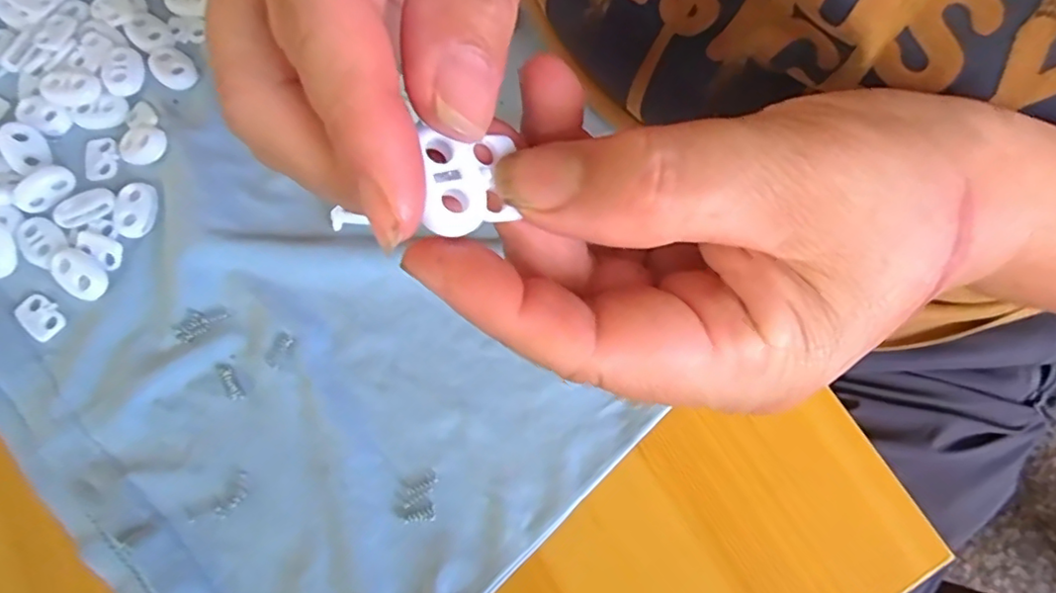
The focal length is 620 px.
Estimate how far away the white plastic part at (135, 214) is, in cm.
23.7
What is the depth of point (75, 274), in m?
0.230
